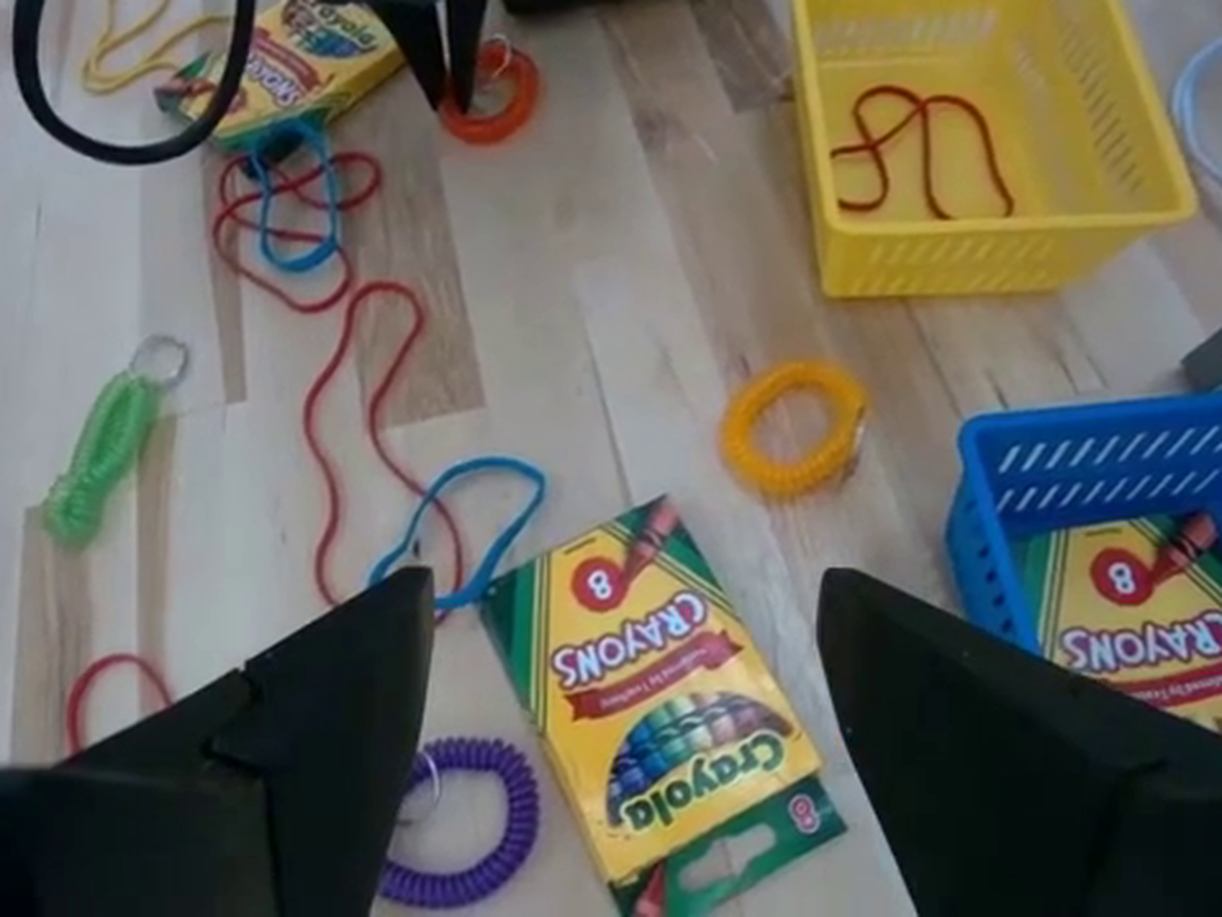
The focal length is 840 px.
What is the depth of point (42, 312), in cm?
35.0
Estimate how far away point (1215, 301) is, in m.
0.307
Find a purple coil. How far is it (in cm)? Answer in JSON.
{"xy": [463, 753], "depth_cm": 25.8}
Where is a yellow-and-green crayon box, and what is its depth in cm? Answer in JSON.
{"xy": [681, 751], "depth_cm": 24.7}
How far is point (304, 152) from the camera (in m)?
0.373
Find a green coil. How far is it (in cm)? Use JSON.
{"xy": [121, 417], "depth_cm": 31.7}
